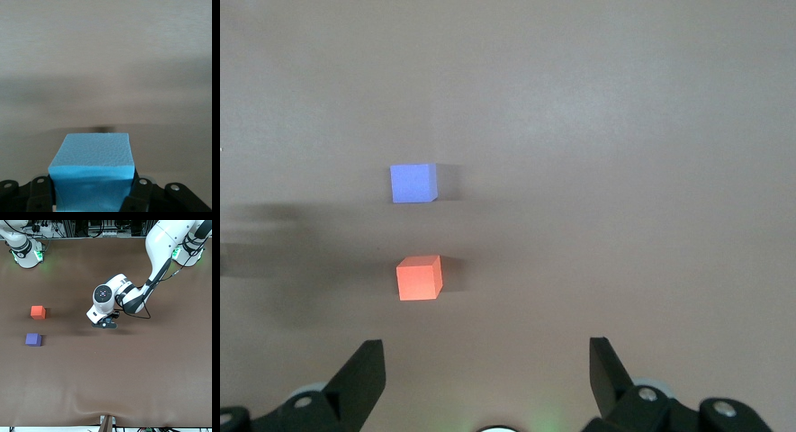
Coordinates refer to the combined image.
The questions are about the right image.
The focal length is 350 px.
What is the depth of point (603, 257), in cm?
63.2
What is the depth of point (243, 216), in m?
0.63
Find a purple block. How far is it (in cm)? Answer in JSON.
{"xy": [413, 182], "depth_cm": 55.2}
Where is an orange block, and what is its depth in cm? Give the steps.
Pixel: (419, 277)
Edges: (396, 277), (442, 277)
Apparent size = 442 - 396 = 46 px
Physical size ≈ 7.7 cm
Depth = focal length · physical size / apparent size = 350 · 7.7 / 46 = 58.6 cm
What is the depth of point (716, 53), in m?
0.56
